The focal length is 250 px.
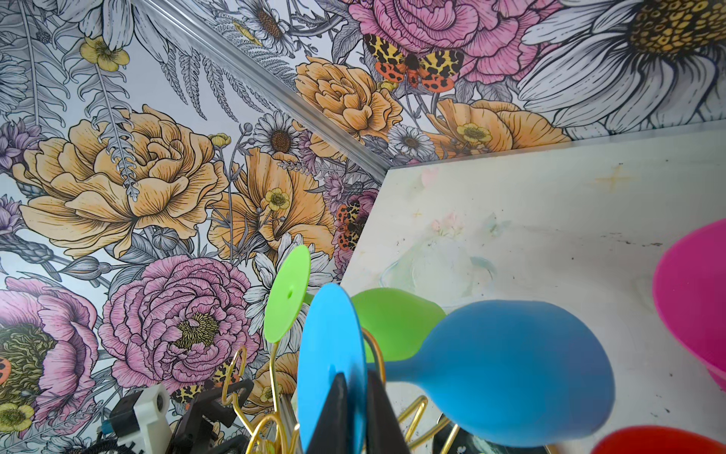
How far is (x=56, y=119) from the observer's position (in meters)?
0.481

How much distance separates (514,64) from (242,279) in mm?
692

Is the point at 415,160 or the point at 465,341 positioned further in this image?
the point at 415,160

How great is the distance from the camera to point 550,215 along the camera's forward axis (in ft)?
1.176

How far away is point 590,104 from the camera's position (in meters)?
0.325

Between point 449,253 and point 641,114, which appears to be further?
point 449,253

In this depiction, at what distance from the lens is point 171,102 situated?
556 mm

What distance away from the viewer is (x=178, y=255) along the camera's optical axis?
1.986ft

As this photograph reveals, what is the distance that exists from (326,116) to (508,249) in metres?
0.542

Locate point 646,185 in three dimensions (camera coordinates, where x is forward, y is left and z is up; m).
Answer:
(0.290, -0.331, 0.059)

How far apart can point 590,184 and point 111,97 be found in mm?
843

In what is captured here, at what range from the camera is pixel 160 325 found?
610mm

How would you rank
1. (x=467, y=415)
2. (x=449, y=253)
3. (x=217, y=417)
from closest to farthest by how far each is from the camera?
(x=467, y=415), (x=217, y=417), (x=449, y=253)

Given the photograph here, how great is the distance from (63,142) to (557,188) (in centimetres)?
86.8

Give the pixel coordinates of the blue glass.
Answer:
[511,369]

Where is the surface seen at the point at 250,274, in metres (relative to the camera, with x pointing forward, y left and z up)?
(0.689, 0.285, -0.088)

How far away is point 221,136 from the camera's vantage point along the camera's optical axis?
1.998 feet

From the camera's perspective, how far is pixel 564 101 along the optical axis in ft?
1.110
